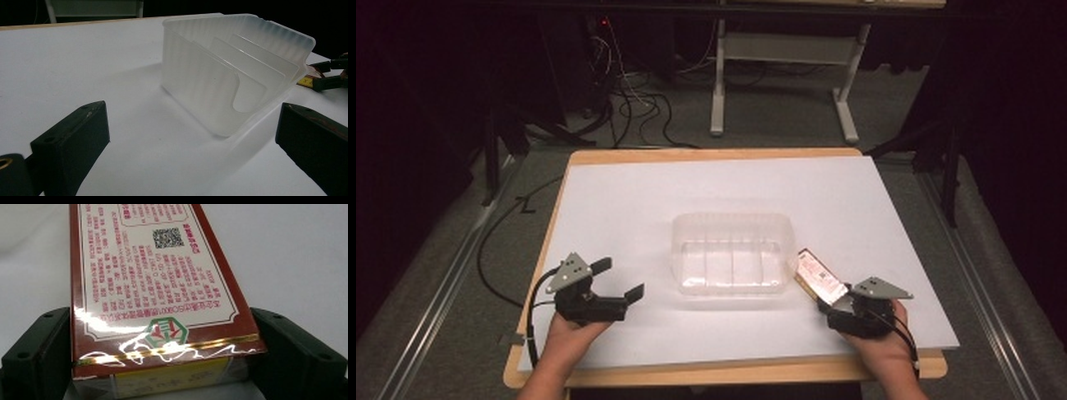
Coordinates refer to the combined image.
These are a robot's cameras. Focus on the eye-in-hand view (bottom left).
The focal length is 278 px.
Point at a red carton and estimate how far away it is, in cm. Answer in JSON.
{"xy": [152, 278], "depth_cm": 8.8}
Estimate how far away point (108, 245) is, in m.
0.096
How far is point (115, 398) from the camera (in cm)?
9.8
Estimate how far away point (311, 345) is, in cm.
6.7
